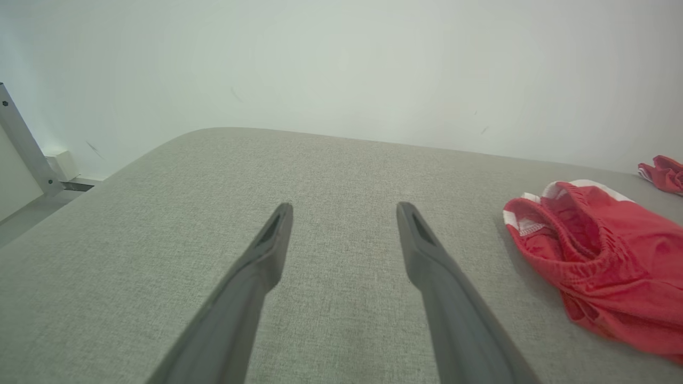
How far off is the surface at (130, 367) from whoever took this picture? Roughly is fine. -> ~15 cm
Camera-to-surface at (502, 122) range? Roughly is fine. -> ~59 cm
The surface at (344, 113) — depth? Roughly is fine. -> ~61 cm
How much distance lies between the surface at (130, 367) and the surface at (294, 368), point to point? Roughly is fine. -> ~10 cm
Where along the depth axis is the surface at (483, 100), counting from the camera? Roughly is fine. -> ~57 cm
